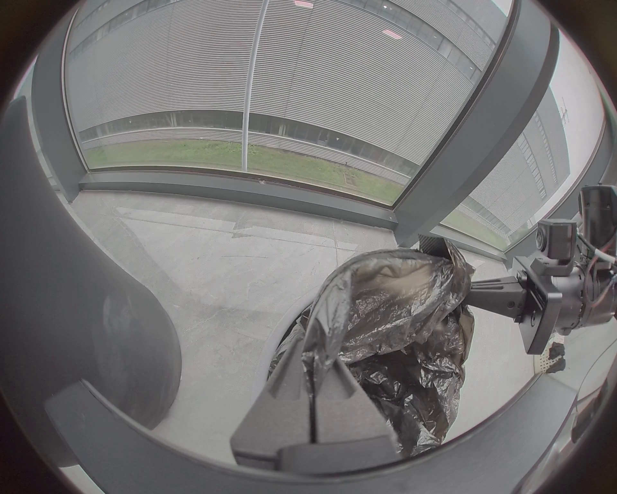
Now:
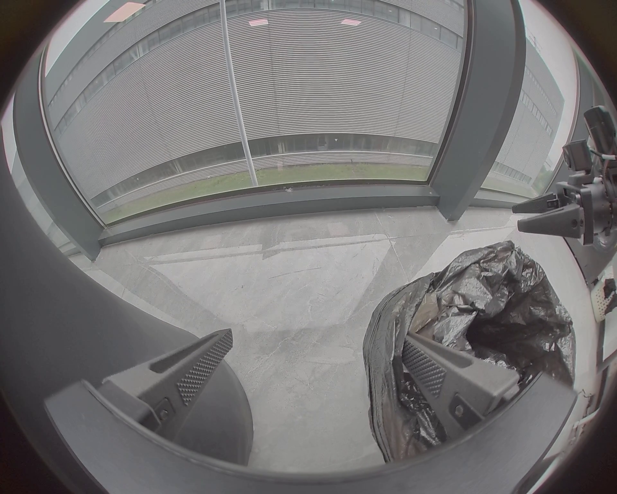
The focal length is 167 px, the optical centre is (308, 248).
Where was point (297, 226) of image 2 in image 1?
[260, 216]
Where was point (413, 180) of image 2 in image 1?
[379, 202]
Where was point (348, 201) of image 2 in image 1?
[311, 205]
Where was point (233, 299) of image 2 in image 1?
[188, 267]
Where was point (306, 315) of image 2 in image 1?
[244, 294]
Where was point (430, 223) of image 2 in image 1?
[380, 244]
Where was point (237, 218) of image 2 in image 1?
[210, 195]
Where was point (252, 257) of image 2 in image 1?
[213, 234]
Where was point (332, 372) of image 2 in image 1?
[253, 346]
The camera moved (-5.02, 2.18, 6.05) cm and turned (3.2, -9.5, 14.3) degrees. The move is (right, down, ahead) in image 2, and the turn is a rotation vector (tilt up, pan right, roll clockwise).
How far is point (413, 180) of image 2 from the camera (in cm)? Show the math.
In image 1: (379, 202)
Lens distortion: too large to triangulate
Depth: about 52.2 cm
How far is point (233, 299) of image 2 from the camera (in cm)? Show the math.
In image 1: (188, 267)
Lens distortion: too large to triangulate
Depth: about 33.5 cm
